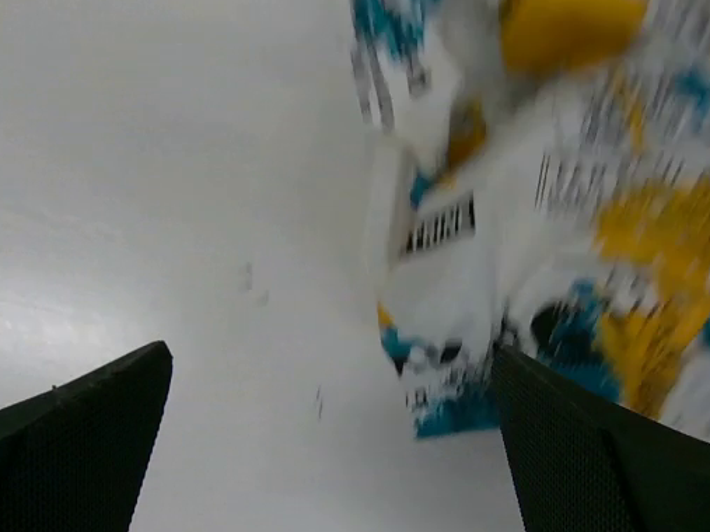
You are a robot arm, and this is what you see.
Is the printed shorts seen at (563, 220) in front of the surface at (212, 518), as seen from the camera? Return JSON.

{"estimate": true}

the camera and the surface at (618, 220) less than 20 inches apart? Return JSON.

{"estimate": true}

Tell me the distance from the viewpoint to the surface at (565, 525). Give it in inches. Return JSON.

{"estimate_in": 3.9}

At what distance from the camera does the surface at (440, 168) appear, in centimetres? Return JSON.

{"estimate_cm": 28.5}

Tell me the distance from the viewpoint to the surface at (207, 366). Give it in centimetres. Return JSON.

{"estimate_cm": 35.1}

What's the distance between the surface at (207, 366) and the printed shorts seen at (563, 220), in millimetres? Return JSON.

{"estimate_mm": 232}

